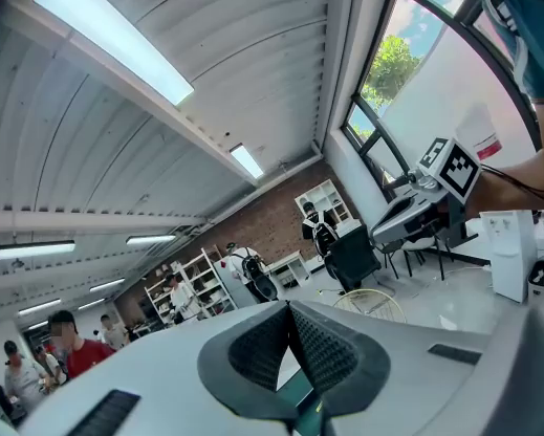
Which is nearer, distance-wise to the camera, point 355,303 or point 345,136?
point 355,303

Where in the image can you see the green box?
[311,415]

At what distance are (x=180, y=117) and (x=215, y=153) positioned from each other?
2.561 ft

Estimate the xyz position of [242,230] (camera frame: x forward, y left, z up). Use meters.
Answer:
(4.747, 0.887, -0.360)

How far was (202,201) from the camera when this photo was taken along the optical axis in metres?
3.956

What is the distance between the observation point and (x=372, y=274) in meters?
2.246

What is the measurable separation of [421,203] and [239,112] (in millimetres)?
2457

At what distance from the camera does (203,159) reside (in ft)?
8.389

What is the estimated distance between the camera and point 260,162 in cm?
373.6

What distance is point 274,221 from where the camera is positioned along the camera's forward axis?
459.0cm

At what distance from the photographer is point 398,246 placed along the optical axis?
189.4cm

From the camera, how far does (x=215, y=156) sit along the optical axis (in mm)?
2281

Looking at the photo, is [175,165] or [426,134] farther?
[175,165]

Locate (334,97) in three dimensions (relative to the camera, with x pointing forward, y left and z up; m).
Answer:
(2.172, -1.010, 2.041)

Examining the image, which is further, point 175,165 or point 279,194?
point 279,194

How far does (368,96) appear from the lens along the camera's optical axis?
6.403 ft

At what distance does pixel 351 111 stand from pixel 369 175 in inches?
55.12

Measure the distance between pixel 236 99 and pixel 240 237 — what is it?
145.31 inches
